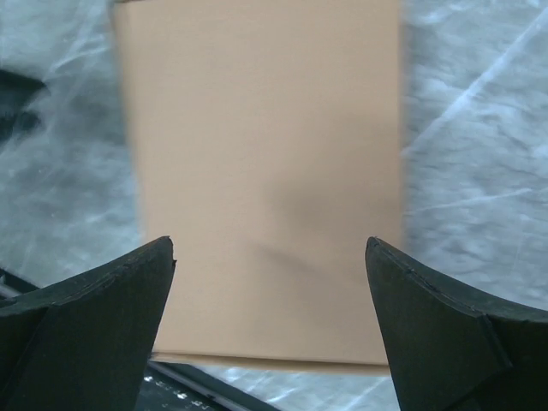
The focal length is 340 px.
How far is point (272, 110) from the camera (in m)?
0.215
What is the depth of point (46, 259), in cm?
34.1
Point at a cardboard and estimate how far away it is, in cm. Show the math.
Pixel: (263, 102)
Endpoints: (139, 185), (400, 185)
Apparent size = 400 - 139 = 261 px
True size ~ 17.6 cm
Distance from the camera = focal length * true size / apparent size = 340 * 17.6 / 261 = 22.9 cm
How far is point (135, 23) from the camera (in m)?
0.225
